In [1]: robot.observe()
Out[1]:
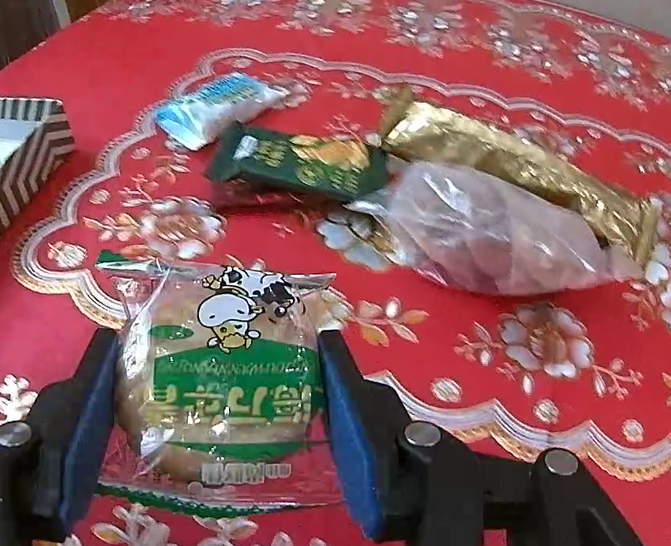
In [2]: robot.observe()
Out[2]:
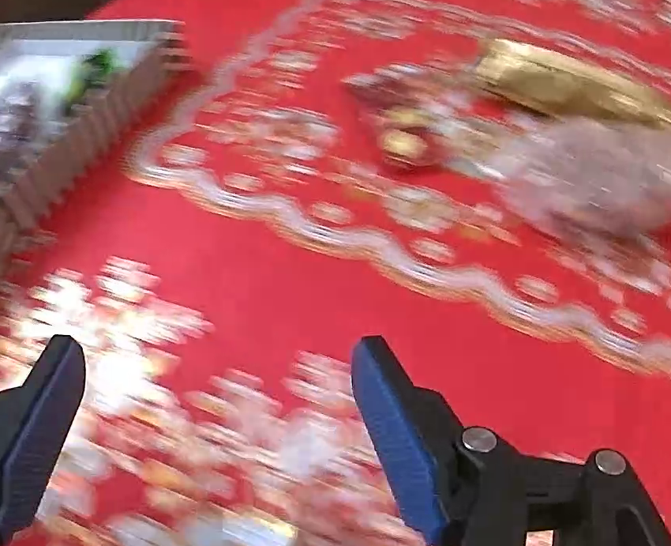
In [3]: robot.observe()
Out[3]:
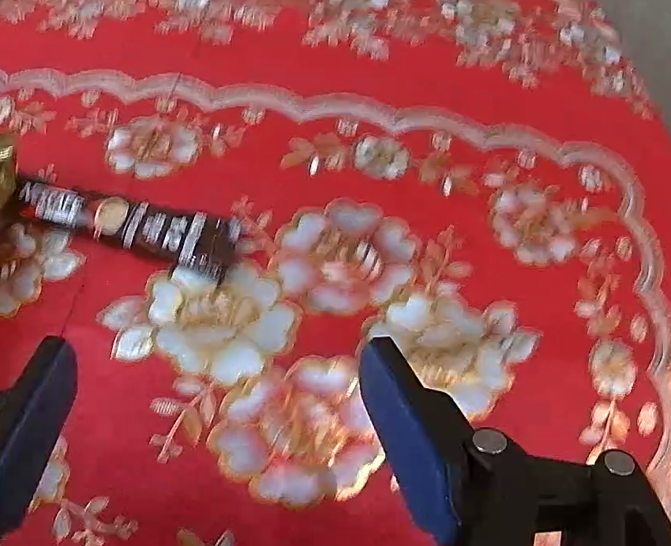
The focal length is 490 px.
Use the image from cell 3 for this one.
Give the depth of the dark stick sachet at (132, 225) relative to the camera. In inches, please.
About 7.5 inches.
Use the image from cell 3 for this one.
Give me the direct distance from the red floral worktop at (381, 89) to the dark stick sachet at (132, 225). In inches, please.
About 6.3 inches.
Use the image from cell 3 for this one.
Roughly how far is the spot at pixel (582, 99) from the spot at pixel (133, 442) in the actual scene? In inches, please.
About 12.7 inches.
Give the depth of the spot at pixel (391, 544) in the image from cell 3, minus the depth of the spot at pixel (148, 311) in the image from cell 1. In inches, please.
1.9 inches.
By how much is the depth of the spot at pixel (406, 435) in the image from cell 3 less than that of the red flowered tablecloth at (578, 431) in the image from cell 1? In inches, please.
3.7 inches.
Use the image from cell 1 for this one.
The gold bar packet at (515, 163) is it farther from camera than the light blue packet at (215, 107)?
No.
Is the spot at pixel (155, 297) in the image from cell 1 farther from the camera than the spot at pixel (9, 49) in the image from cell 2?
No.
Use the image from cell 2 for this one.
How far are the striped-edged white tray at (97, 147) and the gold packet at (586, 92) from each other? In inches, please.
About 11.4 inches.
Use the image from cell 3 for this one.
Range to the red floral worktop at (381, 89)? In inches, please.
About 10.4 inches.
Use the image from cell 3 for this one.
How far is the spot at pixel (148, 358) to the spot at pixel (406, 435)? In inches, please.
About 4.7 inches.
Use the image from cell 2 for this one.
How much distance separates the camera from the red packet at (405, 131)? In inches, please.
About 9.8 inches.
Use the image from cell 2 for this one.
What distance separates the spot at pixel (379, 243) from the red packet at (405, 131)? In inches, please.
About 2.8 inches.
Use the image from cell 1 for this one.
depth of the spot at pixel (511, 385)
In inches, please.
About 7.9 inches.
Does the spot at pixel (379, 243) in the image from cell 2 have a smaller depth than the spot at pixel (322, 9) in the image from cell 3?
Yes.
